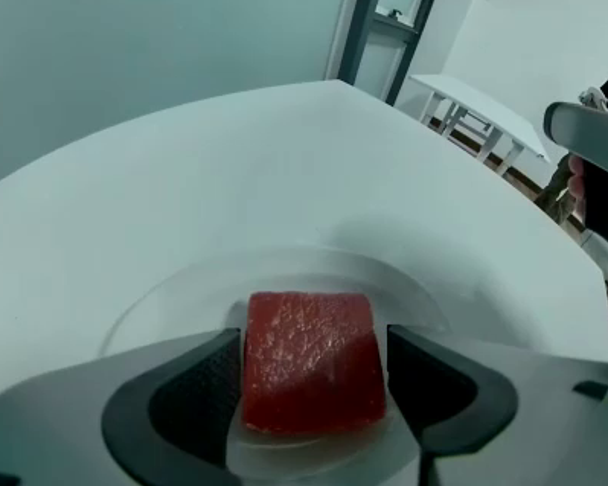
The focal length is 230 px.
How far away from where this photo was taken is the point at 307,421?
0.073 m

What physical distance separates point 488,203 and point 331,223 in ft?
0.742

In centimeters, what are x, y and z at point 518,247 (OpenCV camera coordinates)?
(24.9, 1.1, 20.6)

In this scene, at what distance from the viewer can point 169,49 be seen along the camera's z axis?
1.408 ft

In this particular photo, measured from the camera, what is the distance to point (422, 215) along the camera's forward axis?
0.687 feet

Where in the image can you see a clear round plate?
(176, 300)

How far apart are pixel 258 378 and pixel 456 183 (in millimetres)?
303

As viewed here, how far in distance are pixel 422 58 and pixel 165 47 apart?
1744mm

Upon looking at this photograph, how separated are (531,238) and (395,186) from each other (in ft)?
0.670

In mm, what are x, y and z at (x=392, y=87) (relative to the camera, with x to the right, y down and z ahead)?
(746, -1327, 1624)

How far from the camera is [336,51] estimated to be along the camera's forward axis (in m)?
0.868

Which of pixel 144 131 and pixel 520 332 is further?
pixel 144 131

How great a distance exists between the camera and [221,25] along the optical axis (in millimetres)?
472

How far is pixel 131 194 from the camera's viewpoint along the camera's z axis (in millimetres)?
169

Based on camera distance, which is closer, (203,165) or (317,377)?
(317,377)

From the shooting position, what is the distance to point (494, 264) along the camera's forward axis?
7.35 inches

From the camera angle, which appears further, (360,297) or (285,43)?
(285,43)

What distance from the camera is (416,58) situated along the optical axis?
4.275 feet
